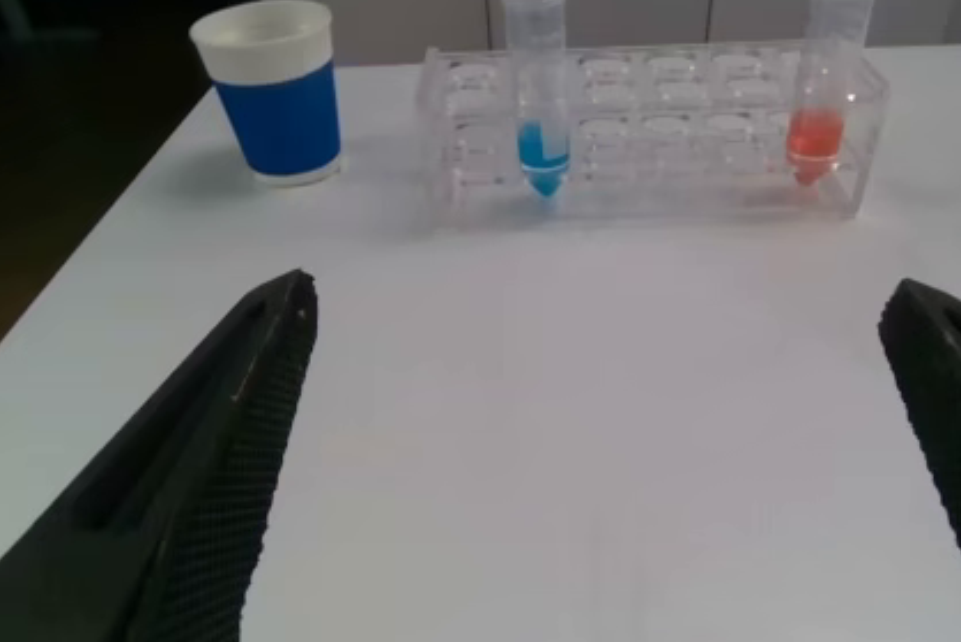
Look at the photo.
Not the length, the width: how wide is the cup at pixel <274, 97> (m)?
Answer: 0.063
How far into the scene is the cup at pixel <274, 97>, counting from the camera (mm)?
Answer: 421
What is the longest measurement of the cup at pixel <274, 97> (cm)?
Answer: 10.7
